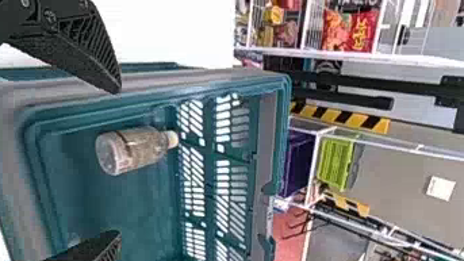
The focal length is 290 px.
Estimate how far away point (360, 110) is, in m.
2.071
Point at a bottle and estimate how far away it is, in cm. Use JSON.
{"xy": [134, 148], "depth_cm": 44.5}
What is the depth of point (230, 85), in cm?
30.5
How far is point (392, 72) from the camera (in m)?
1.873
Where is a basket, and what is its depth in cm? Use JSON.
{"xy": [273, 142], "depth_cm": 41.1}
